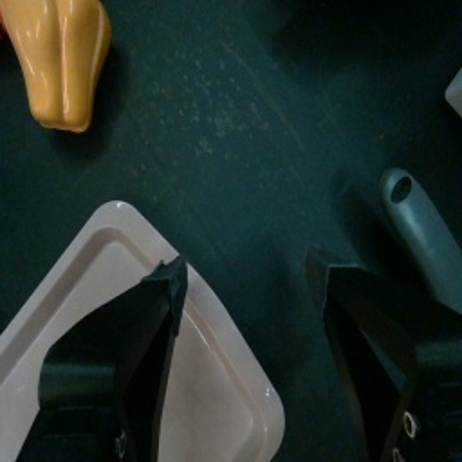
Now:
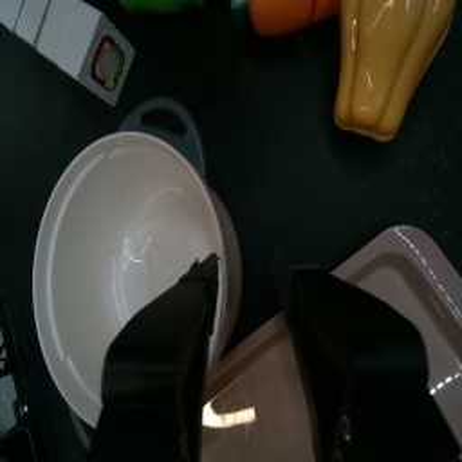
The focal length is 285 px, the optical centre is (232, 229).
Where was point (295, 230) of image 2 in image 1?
[29, 231]
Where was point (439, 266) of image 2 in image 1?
[141, 228]
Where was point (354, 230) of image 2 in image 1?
[82, 216]
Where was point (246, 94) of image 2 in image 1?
out of view
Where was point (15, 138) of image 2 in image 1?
out of view
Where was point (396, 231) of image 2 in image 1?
[105, 208]
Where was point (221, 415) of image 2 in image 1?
out of view
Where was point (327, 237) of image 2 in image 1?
[59, 230]
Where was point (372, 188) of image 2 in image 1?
[92, 175]
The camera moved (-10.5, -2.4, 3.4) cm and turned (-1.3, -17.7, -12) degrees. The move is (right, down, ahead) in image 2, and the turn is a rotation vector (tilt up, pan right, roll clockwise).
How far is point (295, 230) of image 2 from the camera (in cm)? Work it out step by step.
Same point in image 1: (29, 231)
Lens distortion: small
Without the rotation = (29, 231) rotated by (1.3, 17.7, 12) degrees = (144, 197)
Disparity in x = 144 - 295 = -151 px
Pixels from centre = 144 - 232 = -88 px
Depth = (focal length × move right - pixels from centre × move ahead) / disparity = (285 × (-10.5) - (-88) × 3.4) / (-151) = (-2992.5 - (-299.2)) / (-151) = -2693.3 / (-151) = 17.8 cm
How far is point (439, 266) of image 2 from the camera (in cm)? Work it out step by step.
Same point in image 1: (141, 228)
Lens distortion: small, but non-square pixels can throw off triangulation
Depth by eye ≈ 14.4 cm
